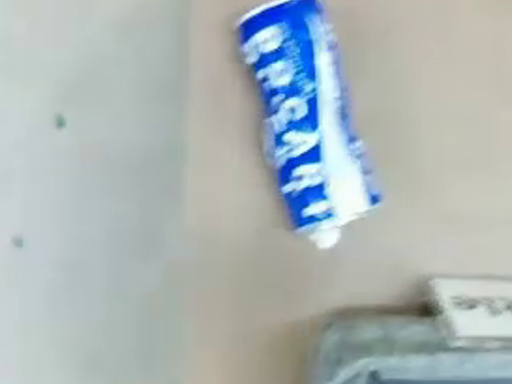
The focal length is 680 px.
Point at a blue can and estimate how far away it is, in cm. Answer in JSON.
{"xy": [289, 45], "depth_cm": 36.0}
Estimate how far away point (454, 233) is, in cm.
43.1
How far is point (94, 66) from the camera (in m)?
1.210
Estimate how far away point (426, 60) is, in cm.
42.2
